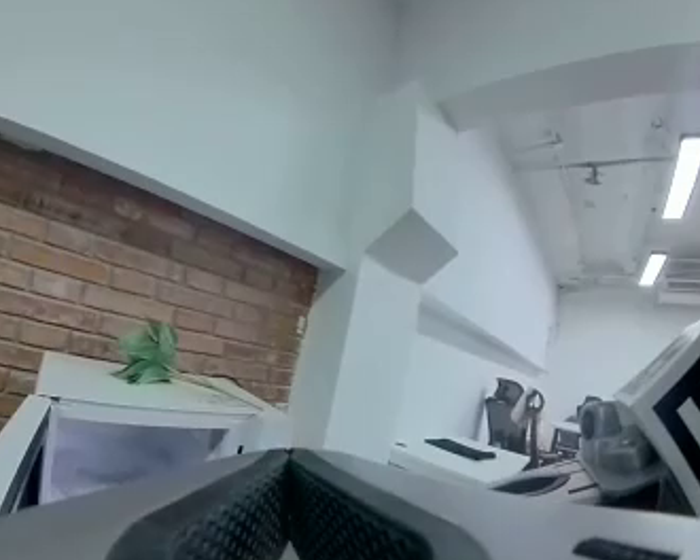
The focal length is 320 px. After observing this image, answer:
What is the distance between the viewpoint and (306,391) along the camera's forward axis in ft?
3.329

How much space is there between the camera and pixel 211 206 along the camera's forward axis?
0.704 meters

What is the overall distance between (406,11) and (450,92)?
75.4 centimetres

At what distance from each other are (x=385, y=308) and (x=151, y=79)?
3.182 ft

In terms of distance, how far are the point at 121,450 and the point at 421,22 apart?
2.034 meters

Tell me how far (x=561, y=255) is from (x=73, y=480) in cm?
541.9

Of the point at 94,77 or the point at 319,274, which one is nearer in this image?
the point at 94,77

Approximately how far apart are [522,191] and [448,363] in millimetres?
2102

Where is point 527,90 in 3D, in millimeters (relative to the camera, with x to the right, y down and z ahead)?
(672, -694, 1060)

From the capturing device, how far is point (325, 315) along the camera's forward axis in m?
1.069

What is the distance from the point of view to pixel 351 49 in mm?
1130

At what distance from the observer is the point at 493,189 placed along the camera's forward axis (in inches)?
92.13

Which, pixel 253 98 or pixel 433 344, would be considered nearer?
pixel 253 98

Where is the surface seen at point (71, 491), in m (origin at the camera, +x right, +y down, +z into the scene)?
(-0.448, 0.355, 0.340)

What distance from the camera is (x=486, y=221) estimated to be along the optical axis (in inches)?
85.58

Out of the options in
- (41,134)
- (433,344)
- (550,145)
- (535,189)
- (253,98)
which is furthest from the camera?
(535,189)

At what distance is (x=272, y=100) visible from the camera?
0.837 m

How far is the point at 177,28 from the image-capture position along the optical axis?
607mm

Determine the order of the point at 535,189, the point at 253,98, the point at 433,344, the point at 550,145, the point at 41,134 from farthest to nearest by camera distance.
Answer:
the point at 535,189, the point at 550,145, the point at 433,344, the point at 253,98, the point at 41,134

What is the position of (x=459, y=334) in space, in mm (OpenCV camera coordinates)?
(770, 371, 2225)

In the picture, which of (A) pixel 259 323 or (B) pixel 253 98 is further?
(A) pixel 259 323

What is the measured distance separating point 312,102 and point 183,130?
0.476 metres

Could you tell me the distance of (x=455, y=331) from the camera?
217.0 cm
